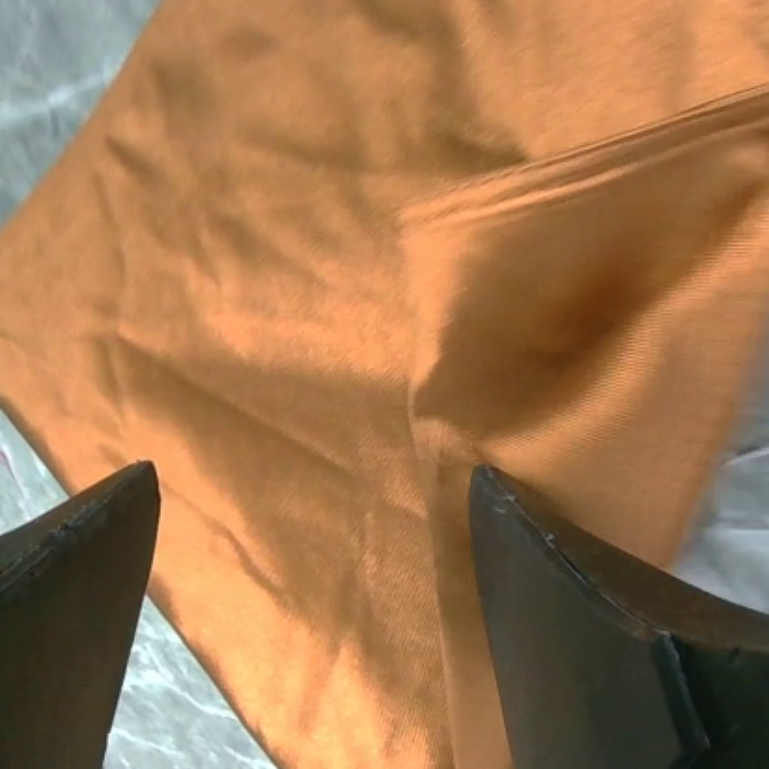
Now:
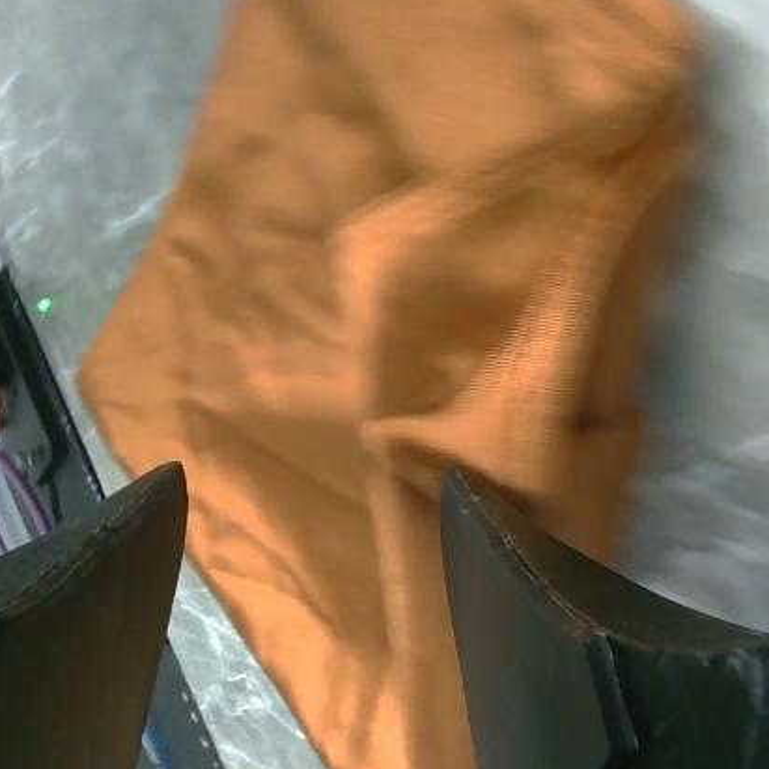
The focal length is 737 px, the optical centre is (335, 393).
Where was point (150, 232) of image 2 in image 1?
[69, 127]
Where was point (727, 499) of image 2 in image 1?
out of view
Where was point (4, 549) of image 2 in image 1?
out of view
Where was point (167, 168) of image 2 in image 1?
[103, 52]
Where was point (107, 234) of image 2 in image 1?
out of view
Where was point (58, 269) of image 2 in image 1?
out of view
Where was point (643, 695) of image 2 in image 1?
on the gripper
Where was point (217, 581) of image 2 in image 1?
hidden
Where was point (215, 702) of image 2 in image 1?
hidden
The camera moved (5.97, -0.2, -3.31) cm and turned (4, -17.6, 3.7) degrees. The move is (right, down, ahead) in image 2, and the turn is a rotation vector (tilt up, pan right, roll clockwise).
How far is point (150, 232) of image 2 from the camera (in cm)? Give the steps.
In image 1: (69, 127)
Lens distortion: small
With the camera's turn undone = (69, 127) rotated by (-4, 17.6, -3.7) degrees = (296, 207)
Parallax in x = 296 − 150 = 146 px
Pixels from centre = 296 − 335 = -39 px
Depth = (focal length × move right − pixels from centre × move ahead) ÷ parallax = (737 × 5.97 − (-39) × (-3.31)) ÷ 146 = (4399.89 − 129.09) ÷ 146 = 4270.8 ÷ 146 = 29.3 cm
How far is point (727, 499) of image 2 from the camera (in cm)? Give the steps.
In image 1: out of view, so can't triangulate
Depth ≈ 15.4 cm
